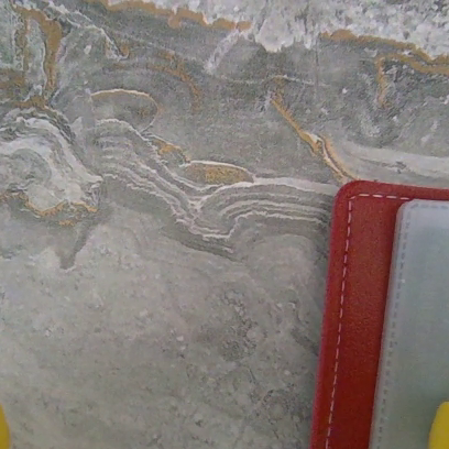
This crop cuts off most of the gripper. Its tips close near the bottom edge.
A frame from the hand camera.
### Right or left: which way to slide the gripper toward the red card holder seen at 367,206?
Right.

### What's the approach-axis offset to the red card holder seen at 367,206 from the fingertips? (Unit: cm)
2.5 centimeters.

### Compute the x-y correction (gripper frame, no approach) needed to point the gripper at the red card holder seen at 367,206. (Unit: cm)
Right: 3.3 centimeters, up: 4.2 centimeters.

